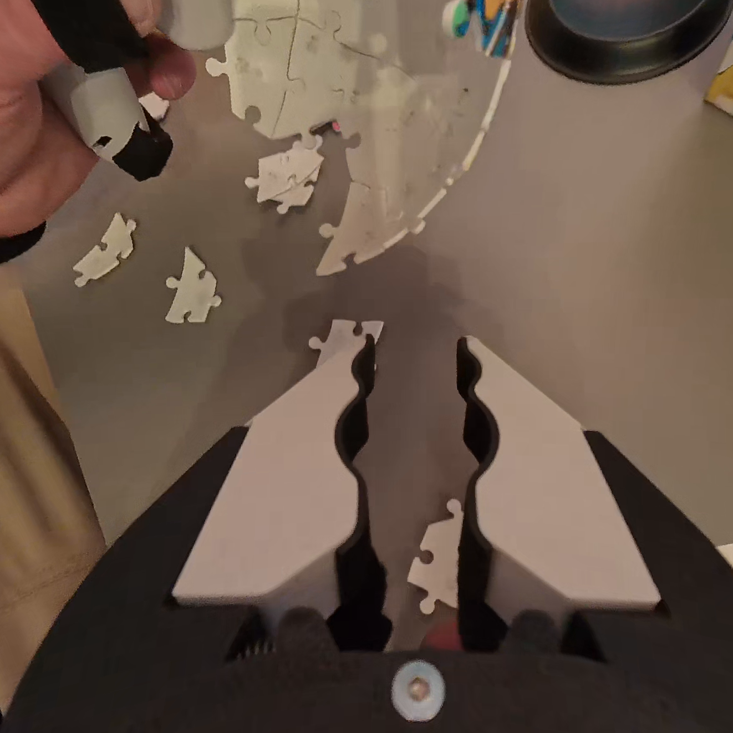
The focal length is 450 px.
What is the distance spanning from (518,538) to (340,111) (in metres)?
0.169

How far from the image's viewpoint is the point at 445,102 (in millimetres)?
145

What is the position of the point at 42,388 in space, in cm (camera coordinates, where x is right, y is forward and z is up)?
(-18.8, 28.7, -1.4)

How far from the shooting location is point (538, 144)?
0.671 ft

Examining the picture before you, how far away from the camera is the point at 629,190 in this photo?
18.5cm

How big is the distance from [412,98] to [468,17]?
82mm

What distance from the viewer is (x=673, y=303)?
0.550 feet

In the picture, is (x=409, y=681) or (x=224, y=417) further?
(x=224, y=417)

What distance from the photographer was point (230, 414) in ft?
0.734

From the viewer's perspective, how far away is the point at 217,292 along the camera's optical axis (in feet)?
0.804

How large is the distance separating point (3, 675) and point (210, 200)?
9.95 inches

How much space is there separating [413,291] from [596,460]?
139 millimetres

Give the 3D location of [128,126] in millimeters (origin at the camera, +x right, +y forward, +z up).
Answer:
(-102, 213, 104)

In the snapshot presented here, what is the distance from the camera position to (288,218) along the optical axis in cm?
24.2

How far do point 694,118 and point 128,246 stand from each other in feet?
0.957

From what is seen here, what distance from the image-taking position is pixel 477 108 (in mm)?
121

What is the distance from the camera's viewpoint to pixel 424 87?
15.3cm

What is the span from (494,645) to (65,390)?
25.0 cm

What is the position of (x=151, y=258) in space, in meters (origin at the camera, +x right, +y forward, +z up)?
(-0.117, 0.266, 0.059)
